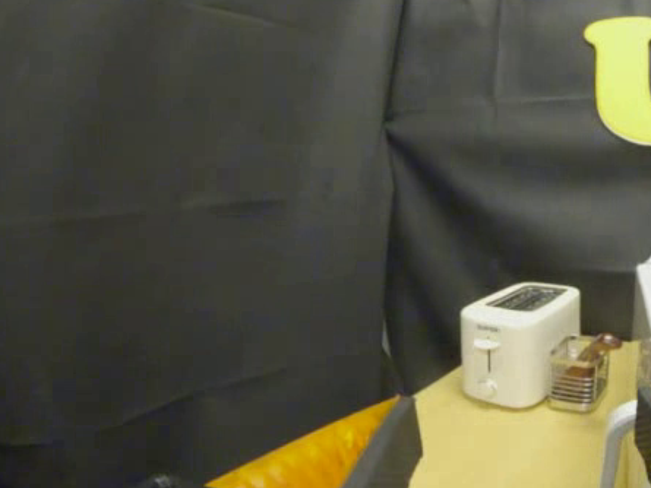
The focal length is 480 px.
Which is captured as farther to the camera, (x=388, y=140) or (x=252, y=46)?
(x=388, y=140)

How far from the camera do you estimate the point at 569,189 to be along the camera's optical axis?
873 millimetres

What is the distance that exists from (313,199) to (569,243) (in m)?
0.554

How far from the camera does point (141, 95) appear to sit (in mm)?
767

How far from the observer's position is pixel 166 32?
0.770 metres

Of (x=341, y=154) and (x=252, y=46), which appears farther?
(x=341, y=154)

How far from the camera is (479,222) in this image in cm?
101.2

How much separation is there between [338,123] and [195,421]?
77.9 cm

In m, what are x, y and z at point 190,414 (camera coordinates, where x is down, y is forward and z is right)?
(0.376, 0.867, -0.302)

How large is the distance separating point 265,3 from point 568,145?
74.1cm

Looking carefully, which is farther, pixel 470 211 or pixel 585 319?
pixel 470 211

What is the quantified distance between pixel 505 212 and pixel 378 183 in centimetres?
31.3

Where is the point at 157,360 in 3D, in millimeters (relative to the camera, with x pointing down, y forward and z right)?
(243, 827, -337)

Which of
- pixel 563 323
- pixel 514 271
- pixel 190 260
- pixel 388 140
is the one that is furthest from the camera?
pixel 388 140

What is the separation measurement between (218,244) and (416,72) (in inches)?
26.61

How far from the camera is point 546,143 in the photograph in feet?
2.908

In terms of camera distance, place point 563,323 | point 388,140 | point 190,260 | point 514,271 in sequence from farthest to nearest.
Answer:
point 388,140
point 514,271
point 190,260
point 563,323

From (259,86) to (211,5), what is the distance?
0.219 metres

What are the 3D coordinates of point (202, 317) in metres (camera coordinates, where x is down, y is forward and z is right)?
(0.159, 0.879, -0.246)

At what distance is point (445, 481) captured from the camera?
1.667 feet

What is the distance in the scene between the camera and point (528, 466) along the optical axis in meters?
0.504

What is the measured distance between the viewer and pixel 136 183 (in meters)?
0.787

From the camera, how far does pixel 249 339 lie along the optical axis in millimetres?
937
